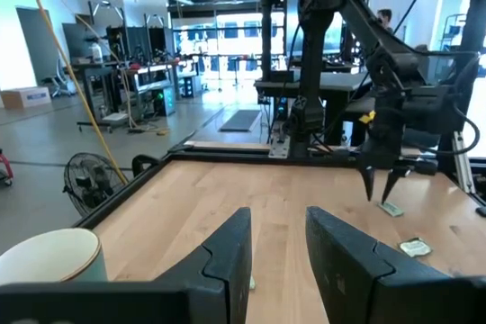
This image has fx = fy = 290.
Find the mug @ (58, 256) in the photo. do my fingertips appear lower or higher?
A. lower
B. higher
B.
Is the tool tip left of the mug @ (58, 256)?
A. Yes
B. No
B.
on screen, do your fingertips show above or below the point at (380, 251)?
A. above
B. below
A.
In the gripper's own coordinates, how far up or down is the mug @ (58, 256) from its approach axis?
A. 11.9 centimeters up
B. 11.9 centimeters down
B.
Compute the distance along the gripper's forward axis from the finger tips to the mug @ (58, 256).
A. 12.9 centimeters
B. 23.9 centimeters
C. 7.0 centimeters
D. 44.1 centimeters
A.
